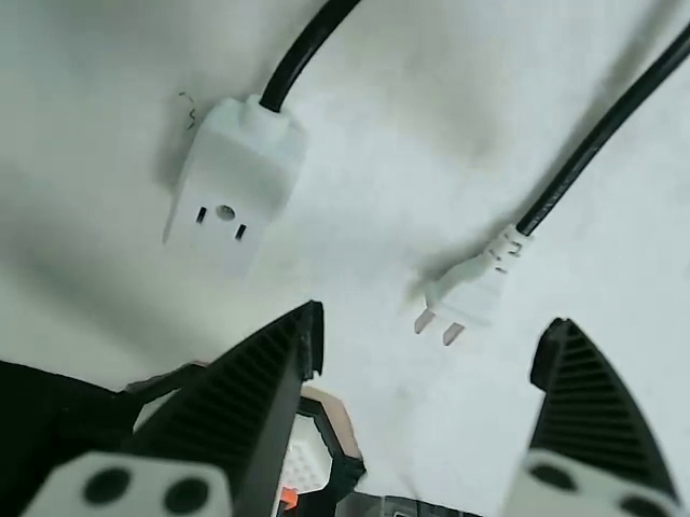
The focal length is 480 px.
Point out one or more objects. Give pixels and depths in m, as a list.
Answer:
- loose plug [466, 296]: 0.157 m

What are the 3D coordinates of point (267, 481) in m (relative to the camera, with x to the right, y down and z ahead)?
(-0.017, 0.043, 0.093)

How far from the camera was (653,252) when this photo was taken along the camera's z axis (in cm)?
14.9

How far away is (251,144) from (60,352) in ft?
0.599

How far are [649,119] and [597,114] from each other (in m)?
0.013

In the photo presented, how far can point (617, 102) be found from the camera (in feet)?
0.380

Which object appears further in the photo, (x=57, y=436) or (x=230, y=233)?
(x=57, y=436)

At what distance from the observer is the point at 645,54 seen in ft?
0.365

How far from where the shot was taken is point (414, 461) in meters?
0.267

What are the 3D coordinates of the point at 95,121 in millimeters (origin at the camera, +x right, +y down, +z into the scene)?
(-77, -41, 145)

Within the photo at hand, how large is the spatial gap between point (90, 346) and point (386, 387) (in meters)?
0.141

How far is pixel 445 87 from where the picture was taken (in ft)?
0.404

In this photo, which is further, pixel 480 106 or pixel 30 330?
pixel 30 330

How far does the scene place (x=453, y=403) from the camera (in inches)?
8.72

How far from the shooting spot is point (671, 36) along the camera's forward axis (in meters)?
0.108

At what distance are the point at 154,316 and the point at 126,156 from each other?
0.263 feet

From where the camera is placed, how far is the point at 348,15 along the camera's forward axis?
4.52 inches
